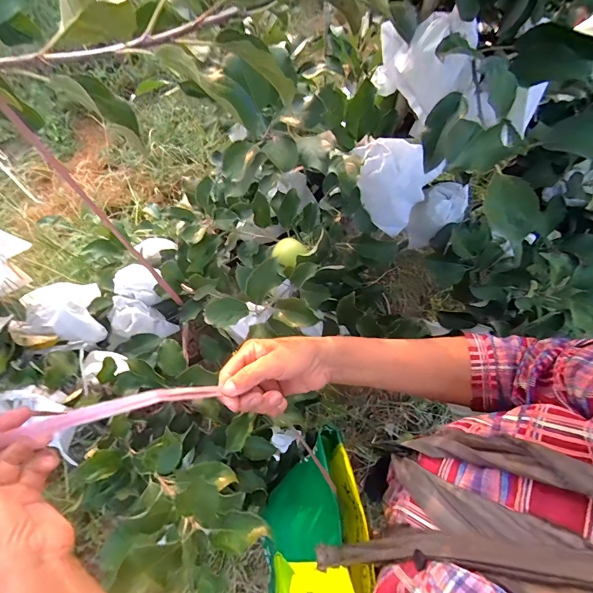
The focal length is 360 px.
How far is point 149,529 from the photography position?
38.1 centimetres

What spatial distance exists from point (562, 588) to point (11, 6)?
51.3cm

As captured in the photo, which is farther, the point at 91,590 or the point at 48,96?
the point at 48,96

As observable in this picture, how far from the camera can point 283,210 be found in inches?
22.25

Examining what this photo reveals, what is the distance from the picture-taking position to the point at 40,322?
0.55 meters

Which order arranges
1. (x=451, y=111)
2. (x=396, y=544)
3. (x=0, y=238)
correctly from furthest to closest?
(x=0, y=238) > (x=451, y=111) > (x=396, y=544)

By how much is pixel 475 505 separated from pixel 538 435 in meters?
0.07

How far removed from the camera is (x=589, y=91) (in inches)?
21.20

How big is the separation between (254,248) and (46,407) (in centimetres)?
37.3

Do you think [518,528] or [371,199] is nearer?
[518,528]

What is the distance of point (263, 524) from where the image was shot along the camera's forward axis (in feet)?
1.21

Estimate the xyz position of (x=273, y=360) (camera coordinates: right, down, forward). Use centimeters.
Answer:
(-2.3, 6.5, 35.9)

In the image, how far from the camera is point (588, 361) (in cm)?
29.5

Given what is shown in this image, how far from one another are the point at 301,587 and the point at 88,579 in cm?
32.8

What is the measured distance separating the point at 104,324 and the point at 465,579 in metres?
0.64

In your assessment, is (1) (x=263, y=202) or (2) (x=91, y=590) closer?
(2) (x=91, y=590)

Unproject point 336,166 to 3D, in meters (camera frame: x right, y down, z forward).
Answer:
(0.049, -0.161, 0.439)

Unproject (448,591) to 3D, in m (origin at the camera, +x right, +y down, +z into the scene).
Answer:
(0.098, 0.190, 0.229)

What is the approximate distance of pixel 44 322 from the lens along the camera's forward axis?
1.816 feet

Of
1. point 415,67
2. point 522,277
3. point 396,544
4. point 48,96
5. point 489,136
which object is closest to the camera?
point 489,136

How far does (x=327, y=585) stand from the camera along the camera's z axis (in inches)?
16.15

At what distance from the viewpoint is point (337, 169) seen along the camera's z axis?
1.431 feet

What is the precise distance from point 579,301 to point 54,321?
2.475 feet
